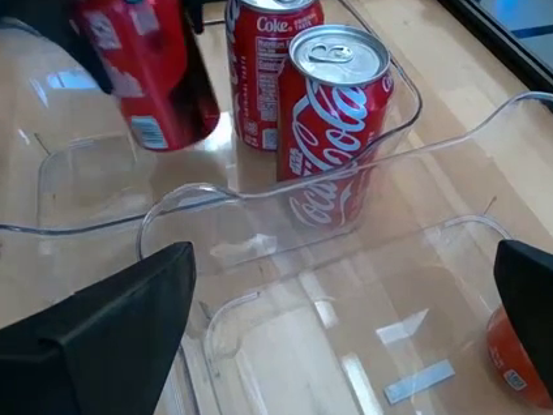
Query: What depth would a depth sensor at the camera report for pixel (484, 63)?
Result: about 43 centimeters
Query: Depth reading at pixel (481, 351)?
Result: about 26 centimeters
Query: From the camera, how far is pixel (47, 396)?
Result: about 6 centimeters
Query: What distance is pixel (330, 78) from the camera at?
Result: about 21 centimeters
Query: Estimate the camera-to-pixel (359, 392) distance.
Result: about 24 centimeters
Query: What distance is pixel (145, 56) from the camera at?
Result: about 25 centimeters
